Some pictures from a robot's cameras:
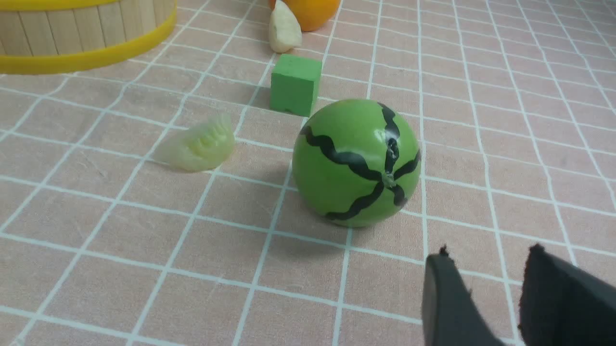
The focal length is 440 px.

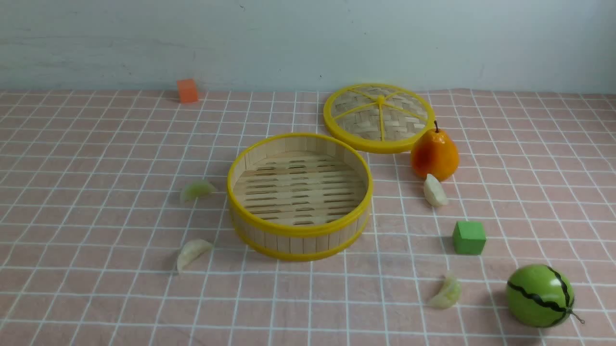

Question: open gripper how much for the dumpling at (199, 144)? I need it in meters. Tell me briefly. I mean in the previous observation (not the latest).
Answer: Approximately 0.03 m.

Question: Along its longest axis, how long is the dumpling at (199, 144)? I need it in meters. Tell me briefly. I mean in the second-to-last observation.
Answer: Approximately 0.05 m.

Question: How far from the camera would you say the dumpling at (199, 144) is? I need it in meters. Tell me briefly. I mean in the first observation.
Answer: I'd estimate 0.29 m.

